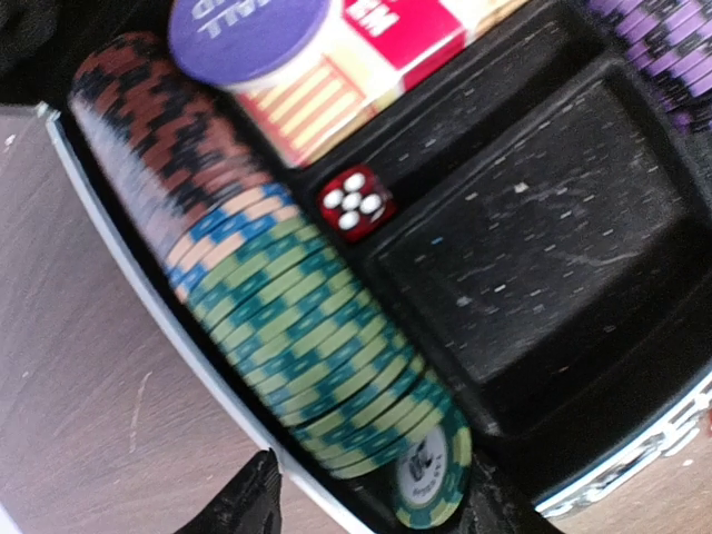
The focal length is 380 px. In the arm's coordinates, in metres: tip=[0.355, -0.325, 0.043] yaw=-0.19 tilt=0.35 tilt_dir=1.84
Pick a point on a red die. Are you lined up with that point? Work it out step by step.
Red die: pixel (357, 205)
Where the gripper would land: (383, 423)
Error right in the picture ~ -0.005 m
Error up in the picture ~ 0.071 m
Picture right, in the arm's axes = (cos(yaw), sin(yaw)) = (cos(-0.19), sin(-0.19)) = (0.982, -0.189)
Picture up, in the arm's axes = (-sin(yaw), cos(yaw)) = (0.189, 0.982)
Move = error right * picture right + error up * picture up = -0.005 * (0.982, -0.189) + 0.071 * (0.189, 0.982) = (0.009, 0.071) m
New position = tip + move = (0.355, -0.325) + (0.009, 0.071) = (0.364, -0.254) m
Distance to move = sqrt(0.009**2 + 0.071**2) = 0.072 m
Lined up (within 0.02 m)? 0.072 >= 0.02, so no
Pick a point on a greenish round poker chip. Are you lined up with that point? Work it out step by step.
Greenish round poker chip: pixel (434, 470)
Where the gripper would land: (383, 423)
Error right in the picture ~ 0.018 m
Error up in the picture ~ 0.001 m
Picture right, in the arm's axes = (cos(yaw), sin(yaw)) = (cos(-0.19), sin(-0.19)) = (0.982, -0.189)
Picture up, in the arm's axes = (-sin(yaw), cos(yaw)) = (0.189, 0.982)
Move = error right * picture right + error up * picture up = 0.018 * (0.982, -0.189) + 0.001 * (0.189, 0.982) = (0.018, -0.002) m
New position = tip + move = (0.355, -0.325) + (0.018, -0.002) = (0.373, -0.327) m
Distance to move = sqrt(0.018**2 + (-0.002)**2) = 0.018 m
Lined up (within 0.02 m)? 0.018 < 0.02, so yes
